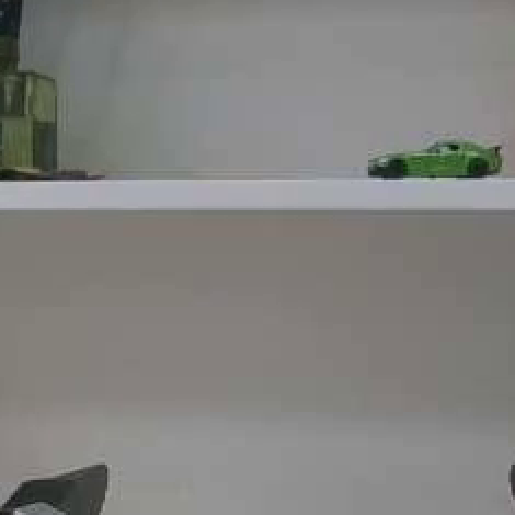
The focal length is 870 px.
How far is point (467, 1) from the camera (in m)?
0.723
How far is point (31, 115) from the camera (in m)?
0.662
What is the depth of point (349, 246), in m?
0.756
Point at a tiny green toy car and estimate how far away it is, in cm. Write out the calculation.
Location: (450, 156)
Edge pixels: (371, 161), (500, 158)
Size in pixels = √((500 − 371)² + (161 − 158)²) = 129 px
Physical size ≈ 7.9 cm
Depth = focal length × physical size ÷ size in pixels = 870 × 7.9 ÷ 129 = 53.3 cm
